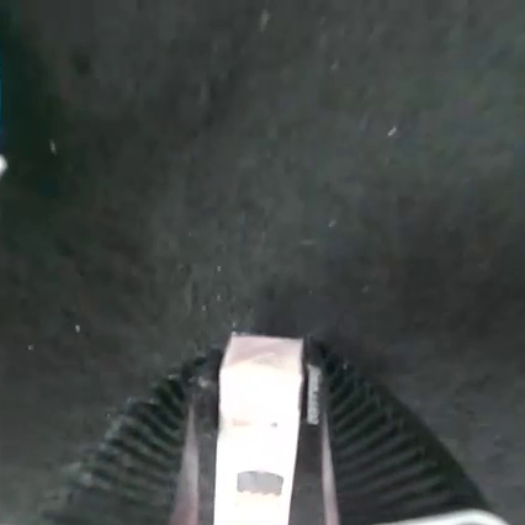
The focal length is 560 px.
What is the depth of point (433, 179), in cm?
11.8
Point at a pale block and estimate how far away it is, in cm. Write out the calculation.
Position in the image: (258, 468)
Edge pixels: (216, 462), (295, 466)
Span in pixels = √((295 − 216)² + (466 − 462)²) = 79 px
True span ≈ 1.8 cm
Depth = focal length × true span ÷ span in pixels = 560 × 1.8 ÷ 79 = 12.8 cm
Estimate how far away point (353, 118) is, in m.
0.11
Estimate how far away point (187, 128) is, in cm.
11.6
